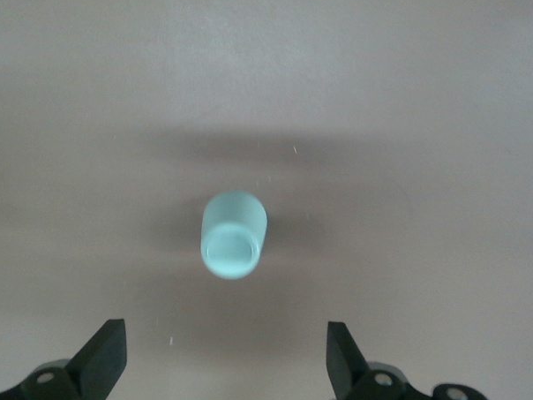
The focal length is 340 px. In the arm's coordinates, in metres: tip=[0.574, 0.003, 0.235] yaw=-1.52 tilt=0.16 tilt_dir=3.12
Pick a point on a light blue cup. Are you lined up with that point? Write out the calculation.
Light blue cup: pixel (234, 225)
Where the gripper would land: (241, 218)
Error right in the picture ≈ -0.006 m
Error up in the picture ≈ -0.003 m
Picture right, in the arm's axes = (cos(yaw), sin(yaw)) = (cos(-1.52), sin(-1.52)) = (0.051, -0.999)
Picture up, in the arm's axes = (-sin(yaw), cos(yaw)) = (0.999, 0.051)
Move = error right × picture right + error up × picture up = -0.006 × (0.051, -0.999) + (-0.003) × (0.999, 0.051) = (-0.003, 0.006) m
Goal = tip + move = (0.574, 0.003) + (-0.003, 0.006) = (0.571, 0.009) m
Length of the move = √((-0.003)² + 0.006²) = 0.007 m
Lined up (within 0.02 m)? 0.007 < 0.02, so yes
